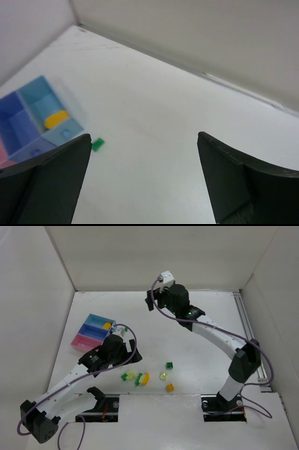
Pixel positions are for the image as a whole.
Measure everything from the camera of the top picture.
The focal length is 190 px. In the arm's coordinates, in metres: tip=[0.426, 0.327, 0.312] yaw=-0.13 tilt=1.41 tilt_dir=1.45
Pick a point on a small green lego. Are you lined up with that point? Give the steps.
Small green lego: at (98, 144)
Where the gripper would land if it went straight down: (155, 189)
Gap right in the image ≈ -0.137 m
Gap up in the image ≈ 0.103 m
Image right, in the arm's axes = (cos(yaw), sin(yaw)) = (cos(-0.13), sin(-0.13)) = (0.992, -0.130)
Image up, in the arm's axes = (-sin(yaw), cos(yaw)) = (0.130, 0.992)
Move = gap right × image right + gap up × image up = -0.137 × (0.992, -0.130) + 0.103 × (0.130, 0.992) = (-0.123, 0.120) m
New position = tip + move = (0.426, 0.327) + (-0.123, 0.120) = (0.303, 0.447) m
Length of the move = √((-0.123)² + 0.120²) = 0.172 m
Lined up (within 0.02 m)? 0.172 ≥ 0.02, so no
